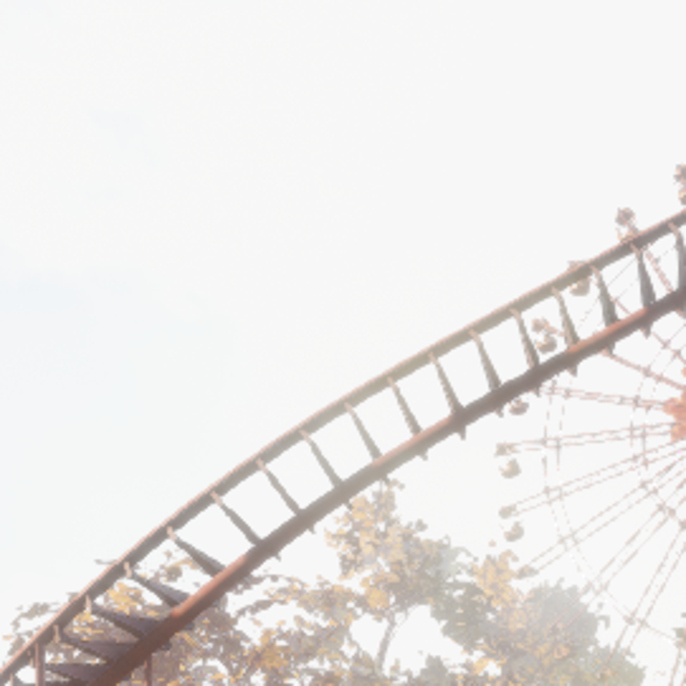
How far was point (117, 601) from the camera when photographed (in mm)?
50883

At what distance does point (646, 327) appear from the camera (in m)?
16.7

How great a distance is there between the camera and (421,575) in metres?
66.3

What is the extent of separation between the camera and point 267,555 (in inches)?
586

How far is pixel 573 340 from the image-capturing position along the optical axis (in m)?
15.8
